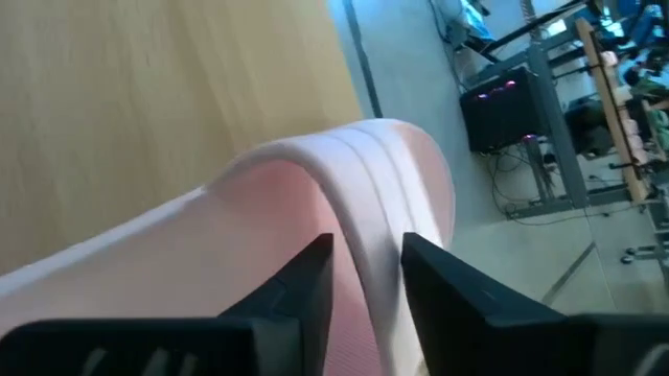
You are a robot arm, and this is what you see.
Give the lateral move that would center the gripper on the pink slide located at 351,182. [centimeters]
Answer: The left-right offset of the pink slide located at 351,182 with respect to the end effector is 0.8 cm left.
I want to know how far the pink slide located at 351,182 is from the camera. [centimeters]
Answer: The distance from the camera to the pink slide located at 351,182 is 10.6 cm.
